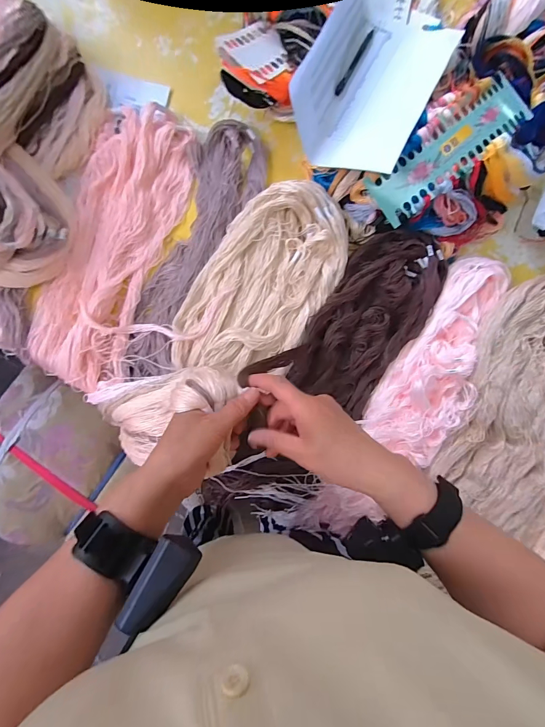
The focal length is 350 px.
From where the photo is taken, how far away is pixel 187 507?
1.126 m

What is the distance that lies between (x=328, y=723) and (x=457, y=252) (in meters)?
0.615

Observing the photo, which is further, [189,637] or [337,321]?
[337,321]

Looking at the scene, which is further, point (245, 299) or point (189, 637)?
point (245, 299)

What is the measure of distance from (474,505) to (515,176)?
48.4 centimetres

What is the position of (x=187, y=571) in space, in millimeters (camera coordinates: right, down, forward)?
(-68, 166, 278)

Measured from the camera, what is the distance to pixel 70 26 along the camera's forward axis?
1.677 feet

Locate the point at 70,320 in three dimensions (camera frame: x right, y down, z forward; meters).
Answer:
(-0.287, -0.061, 0.493)

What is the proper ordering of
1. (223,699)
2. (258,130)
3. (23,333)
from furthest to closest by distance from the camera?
(258,130)
(23,333)
(223,699)

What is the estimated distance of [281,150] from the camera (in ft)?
1.767

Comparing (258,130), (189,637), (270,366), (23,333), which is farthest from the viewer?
(258,130)

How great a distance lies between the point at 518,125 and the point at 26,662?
771 mm

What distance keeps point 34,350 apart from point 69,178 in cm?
25.3

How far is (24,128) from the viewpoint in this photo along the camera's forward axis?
1.491 feet

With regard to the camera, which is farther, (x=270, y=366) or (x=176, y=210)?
(x=176, y=210)

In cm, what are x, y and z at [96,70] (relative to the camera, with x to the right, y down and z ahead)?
(-25.7, -42.8, 50.8)

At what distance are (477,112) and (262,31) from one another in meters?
0.320

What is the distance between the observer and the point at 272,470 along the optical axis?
0.485m

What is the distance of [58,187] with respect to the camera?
48.4cm

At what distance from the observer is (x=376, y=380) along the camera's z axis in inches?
20.50

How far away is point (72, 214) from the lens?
48.5 cm

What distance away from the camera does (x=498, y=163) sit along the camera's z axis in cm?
48.0

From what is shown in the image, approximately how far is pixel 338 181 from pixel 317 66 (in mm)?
136
